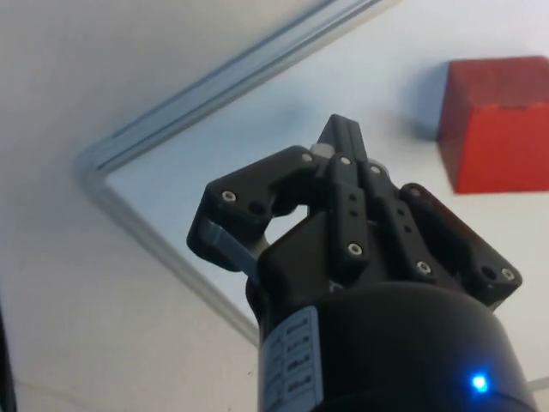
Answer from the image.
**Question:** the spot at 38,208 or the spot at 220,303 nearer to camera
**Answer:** The spot at 38,208.

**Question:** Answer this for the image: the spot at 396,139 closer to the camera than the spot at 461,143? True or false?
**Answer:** False.

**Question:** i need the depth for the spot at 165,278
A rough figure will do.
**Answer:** 41 cm.

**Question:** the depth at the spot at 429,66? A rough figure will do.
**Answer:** 28 cm.

